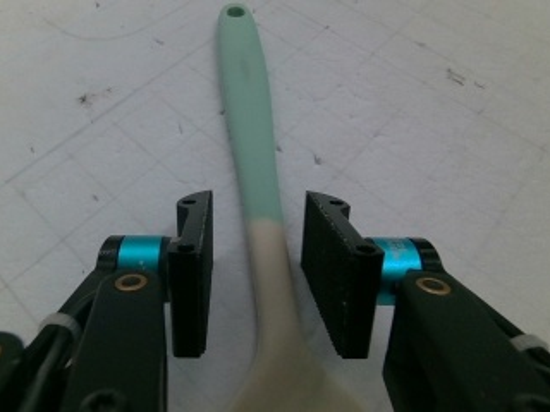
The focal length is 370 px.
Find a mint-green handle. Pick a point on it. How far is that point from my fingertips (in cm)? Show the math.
Where the fingertips would meet: pixel (255, 230), depth ≈ 11.4 cm
Mint-green handle: pixel (243, 66), depth ≈ 14.2 cm
Forward = object depth - fingertip depth = 14.2 - 11.4 = 2.8 cm
Right of the fingertips ≈ -0.2 cm
Down from the fingertips ≈ -6.1 cm
Straight-line distance = sqrt(forward^2 + right^2 + down^2) = sqrt(2.8^2 + (-0.2)^2 + (-6.1)^2) = 6.7 cm
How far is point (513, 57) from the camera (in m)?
0.16
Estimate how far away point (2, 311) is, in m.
0.10
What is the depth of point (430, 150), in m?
0.13
